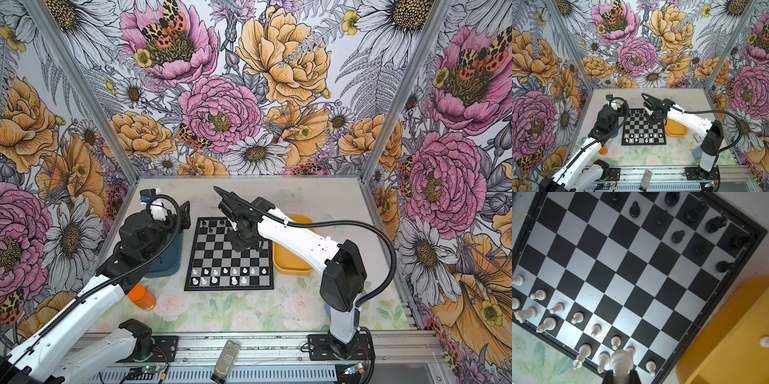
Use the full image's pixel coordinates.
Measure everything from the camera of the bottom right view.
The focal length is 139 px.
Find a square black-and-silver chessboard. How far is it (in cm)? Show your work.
Location: (609, 253)
Endpoints: (531, 204), (707, 317)
Size in pixels = √((707 − 531)² + (317 − 204)²) = 209 px
True size ≈ 31.5 cm
Depth = focal length × true size / size in pixels = 139 × 31.5 / 209 = 20.9 cm
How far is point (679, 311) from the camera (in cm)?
21.9
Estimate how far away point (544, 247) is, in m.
0.218
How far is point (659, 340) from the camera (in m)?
0.228
